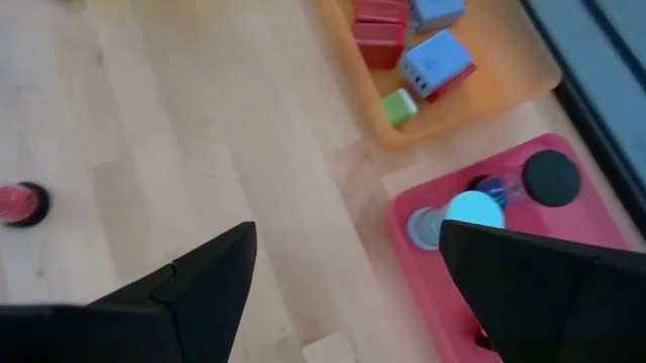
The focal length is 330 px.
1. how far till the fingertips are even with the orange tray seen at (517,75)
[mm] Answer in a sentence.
In the gripper's forward direction, the gap from the tips to the orange tray seen at (517,75) measures 288 millimetres.
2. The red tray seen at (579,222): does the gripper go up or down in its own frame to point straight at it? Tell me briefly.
The gripper should go down.
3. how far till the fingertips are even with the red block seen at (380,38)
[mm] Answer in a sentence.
In the gripper's forward direction, the gap from the tips to the red block seen at (380,38) measures 275 millimetres.
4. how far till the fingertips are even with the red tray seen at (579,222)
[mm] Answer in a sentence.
In the gripper's forward direction, the gap from the tips to the red tray seen at (579,222) measures 187 millimetres.
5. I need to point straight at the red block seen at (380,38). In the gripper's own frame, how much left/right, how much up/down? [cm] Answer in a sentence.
It's 5.0 centimetres to the right and 7.4 centimetres up in the gripper's frame.
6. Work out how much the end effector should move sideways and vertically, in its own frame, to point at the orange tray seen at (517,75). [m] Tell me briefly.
Move 0.209 metres to the right and 0.038 metres up.
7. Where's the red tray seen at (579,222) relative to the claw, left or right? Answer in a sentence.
Aligning the TCP with the red tray seen at (579,222) requires a shift to the right.
